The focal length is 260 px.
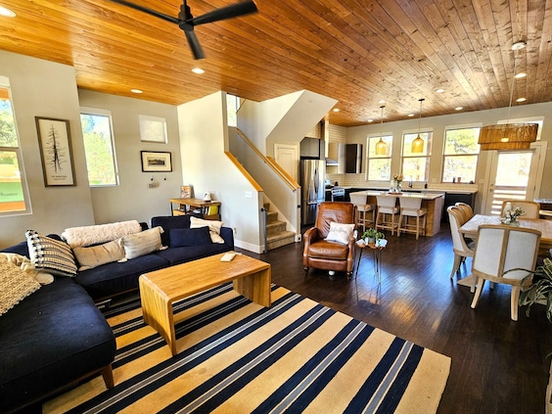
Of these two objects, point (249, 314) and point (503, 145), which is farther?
point (503, 145)

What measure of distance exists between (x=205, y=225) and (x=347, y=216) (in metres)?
2.12

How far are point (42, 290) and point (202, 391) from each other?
1728mm

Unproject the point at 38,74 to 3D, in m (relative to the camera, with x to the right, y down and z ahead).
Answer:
(-3.13, -1.74, 3.65)

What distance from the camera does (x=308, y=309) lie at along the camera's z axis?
2710mm

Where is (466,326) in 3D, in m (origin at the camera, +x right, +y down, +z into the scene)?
(1.84, 1.15, 2.36)

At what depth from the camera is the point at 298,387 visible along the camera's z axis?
1.74 meters

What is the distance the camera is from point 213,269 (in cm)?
266

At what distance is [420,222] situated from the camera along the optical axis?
5783 millimetres

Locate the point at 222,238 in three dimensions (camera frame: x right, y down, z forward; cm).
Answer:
(-78, 47, 387)

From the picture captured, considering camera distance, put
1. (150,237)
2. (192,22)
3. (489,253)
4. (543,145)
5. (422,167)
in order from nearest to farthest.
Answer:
(192,22)
(489,253)
(150,237)
(543,145)
(422,167)

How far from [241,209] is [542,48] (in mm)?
4802

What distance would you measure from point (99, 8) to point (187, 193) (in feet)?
12.5

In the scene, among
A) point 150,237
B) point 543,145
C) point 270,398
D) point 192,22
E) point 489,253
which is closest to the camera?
point 270,398

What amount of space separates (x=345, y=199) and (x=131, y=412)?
25.8 ft

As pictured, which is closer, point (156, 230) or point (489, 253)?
point (489, 253)

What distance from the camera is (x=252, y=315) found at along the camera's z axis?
8.64 feet

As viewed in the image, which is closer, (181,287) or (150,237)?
(181,287)

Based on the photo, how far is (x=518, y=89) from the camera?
188 inches

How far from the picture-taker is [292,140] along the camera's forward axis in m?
6.14

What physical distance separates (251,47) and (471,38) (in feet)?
8.21

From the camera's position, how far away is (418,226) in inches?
214

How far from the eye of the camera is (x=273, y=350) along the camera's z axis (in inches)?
83.0
